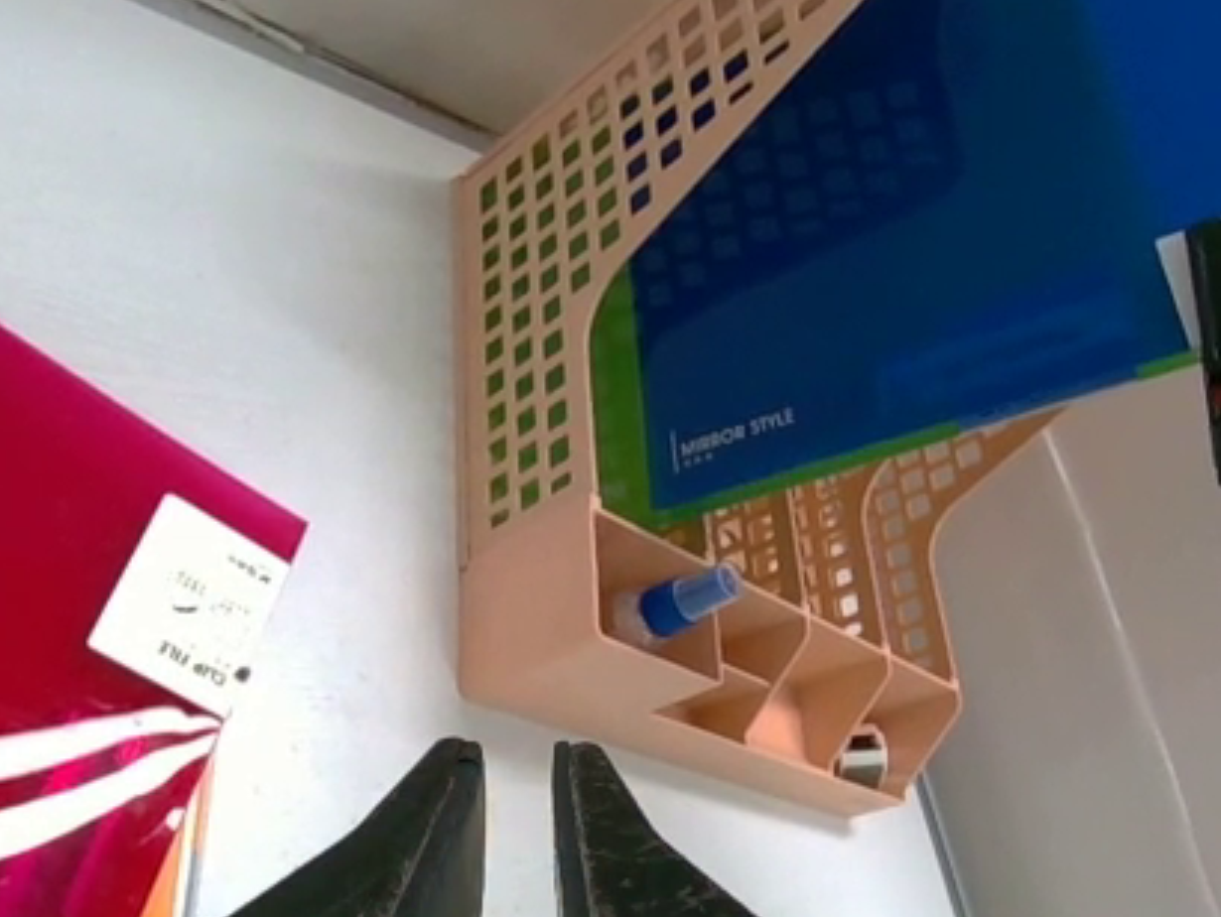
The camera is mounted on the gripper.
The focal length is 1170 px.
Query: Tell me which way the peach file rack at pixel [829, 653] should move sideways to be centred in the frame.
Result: Left.
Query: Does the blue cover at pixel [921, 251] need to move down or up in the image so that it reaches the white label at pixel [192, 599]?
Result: Down.
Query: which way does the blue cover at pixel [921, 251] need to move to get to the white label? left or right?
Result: Left.
